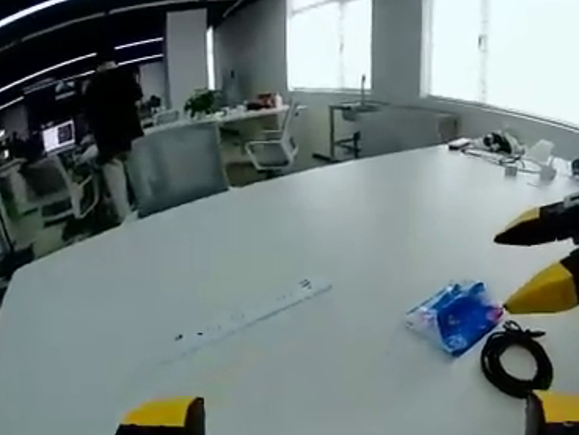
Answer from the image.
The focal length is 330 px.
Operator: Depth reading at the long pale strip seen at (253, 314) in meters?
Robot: 0.50 m
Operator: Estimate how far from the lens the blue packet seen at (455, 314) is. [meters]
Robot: 0.42 m
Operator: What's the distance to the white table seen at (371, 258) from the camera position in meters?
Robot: 0.61 m
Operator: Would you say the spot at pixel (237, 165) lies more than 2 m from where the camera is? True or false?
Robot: true
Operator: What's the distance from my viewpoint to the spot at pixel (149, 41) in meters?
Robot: 5.19 m
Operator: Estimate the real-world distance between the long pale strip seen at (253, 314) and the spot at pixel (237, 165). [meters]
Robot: 3.96 m
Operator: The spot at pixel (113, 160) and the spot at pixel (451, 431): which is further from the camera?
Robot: the spot at pixel (113, 160)
